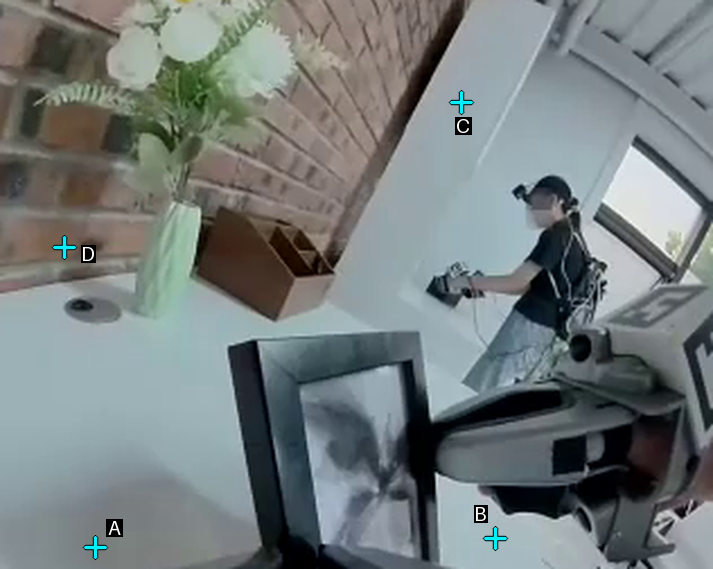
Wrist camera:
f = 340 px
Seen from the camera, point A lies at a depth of 10.2 cm.
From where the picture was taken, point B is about 27.3 cm away.
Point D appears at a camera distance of 29.3 cm.
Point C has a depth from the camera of 109.7 cm.
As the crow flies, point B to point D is 54.4 cm.
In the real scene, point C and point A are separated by 130.9 cm, point to point.
